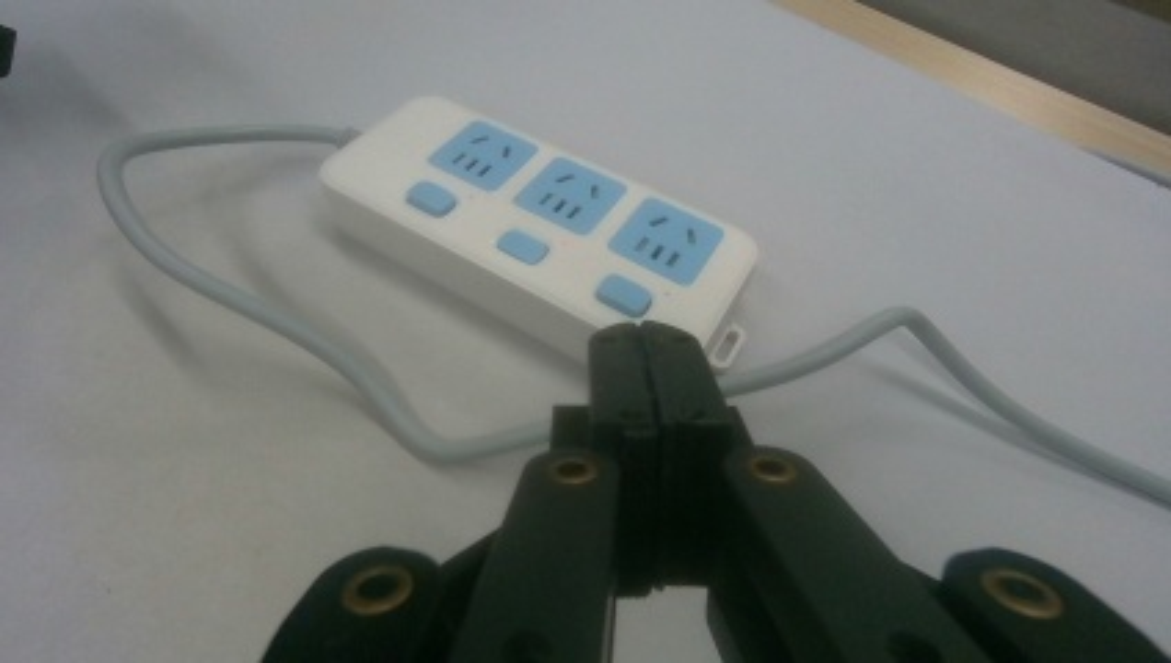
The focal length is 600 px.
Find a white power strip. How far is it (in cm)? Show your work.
Location: (567, 250)
Edges: (341, 152), (745, 331)
Apparent size = √((745 − 341)² + (331 − 152)²) = 442 px
Actual size ≈ 17.6 cm
Depth = focal length × actual size / apparent size = 600 × 17.6 / 442 = 23.9 cm
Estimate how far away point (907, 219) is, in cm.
28.2
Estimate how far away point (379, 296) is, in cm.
23.6
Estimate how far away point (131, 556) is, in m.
0.175
